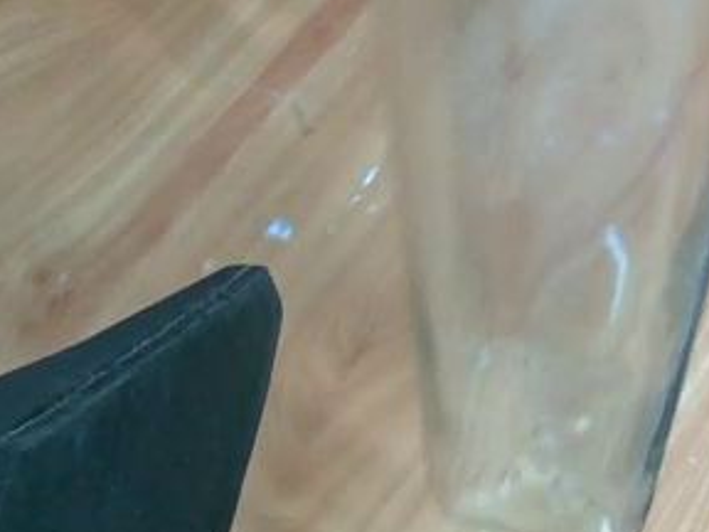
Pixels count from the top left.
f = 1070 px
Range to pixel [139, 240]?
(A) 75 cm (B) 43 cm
(B) 43 cm
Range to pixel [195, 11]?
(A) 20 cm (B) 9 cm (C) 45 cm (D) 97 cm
(C) 45 cm
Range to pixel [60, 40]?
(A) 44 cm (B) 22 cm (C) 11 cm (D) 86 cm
(A) 44 cm
